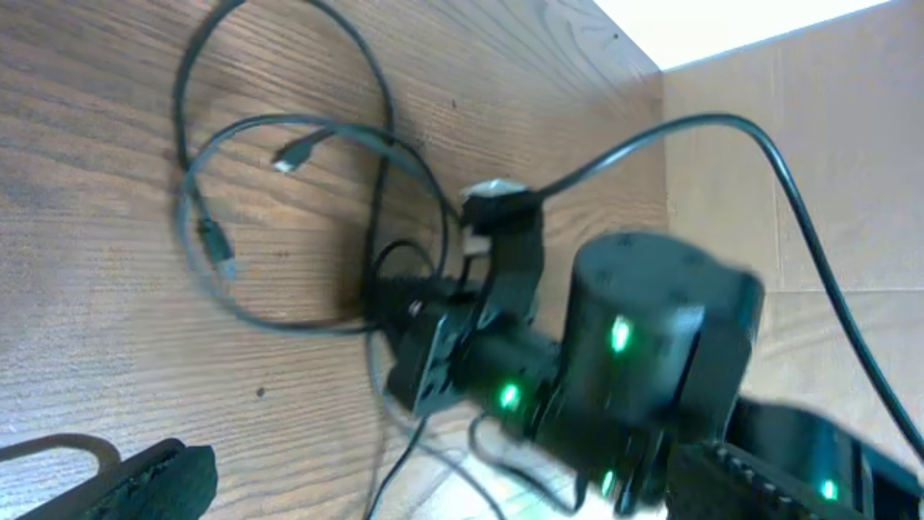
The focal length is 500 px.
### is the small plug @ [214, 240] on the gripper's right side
No

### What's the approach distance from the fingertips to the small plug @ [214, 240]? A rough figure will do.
Close to 18cm.

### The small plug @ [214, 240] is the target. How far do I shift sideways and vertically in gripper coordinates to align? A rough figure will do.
It's 12cm to the left and 3cm down.

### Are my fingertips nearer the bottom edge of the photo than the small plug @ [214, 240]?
Yes.

